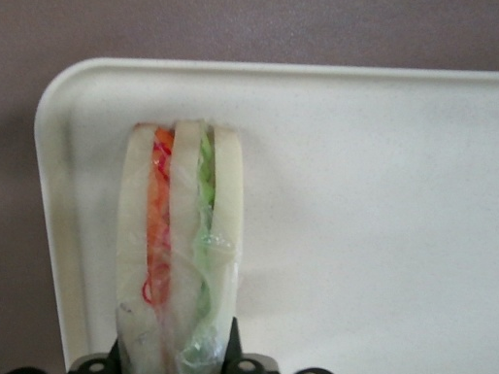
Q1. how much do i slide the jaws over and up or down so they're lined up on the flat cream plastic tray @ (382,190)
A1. Shift 10.2 centimeters to the right and 5.9 centimeters up.

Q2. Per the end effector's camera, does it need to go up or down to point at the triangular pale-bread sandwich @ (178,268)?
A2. I'd say up.

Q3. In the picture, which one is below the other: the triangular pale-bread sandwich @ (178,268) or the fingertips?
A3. The fingertips appear below the triangular pale-bread sandwich @ (178,268) in the picture.

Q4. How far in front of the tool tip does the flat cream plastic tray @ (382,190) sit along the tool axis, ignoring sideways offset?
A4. 4.2 centimeters more.

